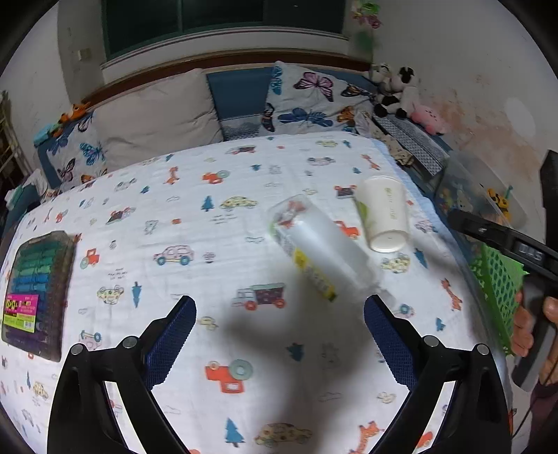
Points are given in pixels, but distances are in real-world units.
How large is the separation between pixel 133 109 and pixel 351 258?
40.61 inches

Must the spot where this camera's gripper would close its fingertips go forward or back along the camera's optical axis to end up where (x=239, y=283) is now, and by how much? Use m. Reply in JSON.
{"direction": "forward", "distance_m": 0.096}

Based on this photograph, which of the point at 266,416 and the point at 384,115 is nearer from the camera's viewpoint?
the point at 266,416

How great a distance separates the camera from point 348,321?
0.668ft

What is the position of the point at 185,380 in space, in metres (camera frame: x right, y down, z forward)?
(-0.090, 0.138, 0.161)

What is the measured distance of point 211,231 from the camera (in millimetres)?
267

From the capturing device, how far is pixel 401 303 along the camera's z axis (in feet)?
0.702

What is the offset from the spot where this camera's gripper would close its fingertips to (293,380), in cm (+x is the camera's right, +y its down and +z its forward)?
(1.4, 9.7, 3.7)

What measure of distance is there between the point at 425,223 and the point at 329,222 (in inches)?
6.77

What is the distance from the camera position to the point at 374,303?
0.097 m

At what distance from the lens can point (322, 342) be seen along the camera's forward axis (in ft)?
0.627

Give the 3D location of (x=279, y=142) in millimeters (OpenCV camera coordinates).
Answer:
(1, -192, 407)

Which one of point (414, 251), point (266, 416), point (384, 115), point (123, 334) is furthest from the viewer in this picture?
point (384, 115)

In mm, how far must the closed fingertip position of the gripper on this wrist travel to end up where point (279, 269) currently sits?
108

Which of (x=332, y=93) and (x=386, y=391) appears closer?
(x=386, y=391)

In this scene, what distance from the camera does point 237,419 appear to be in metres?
0.142

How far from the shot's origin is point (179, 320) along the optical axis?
88mm

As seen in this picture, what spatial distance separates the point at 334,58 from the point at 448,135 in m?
0.882

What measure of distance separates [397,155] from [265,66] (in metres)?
0.871

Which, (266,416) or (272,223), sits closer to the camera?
(266,416)

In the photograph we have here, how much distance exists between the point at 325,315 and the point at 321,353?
4.0cm

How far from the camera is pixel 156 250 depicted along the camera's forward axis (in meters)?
0.246

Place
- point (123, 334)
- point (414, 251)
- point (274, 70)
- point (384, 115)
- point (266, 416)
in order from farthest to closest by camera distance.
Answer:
point (384, 115) > point (274, 70) > point (414, 251) > point (123, 334) > point (266, 416)

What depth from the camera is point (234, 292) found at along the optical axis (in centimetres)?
22.0

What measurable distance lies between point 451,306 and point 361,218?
0.600ft

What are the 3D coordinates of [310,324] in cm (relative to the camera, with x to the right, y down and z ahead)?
(3.2, 8.7, 20.2)

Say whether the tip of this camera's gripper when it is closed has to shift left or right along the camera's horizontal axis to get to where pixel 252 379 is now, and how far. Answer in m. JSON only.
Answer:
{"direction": "left", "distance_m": 0.024}
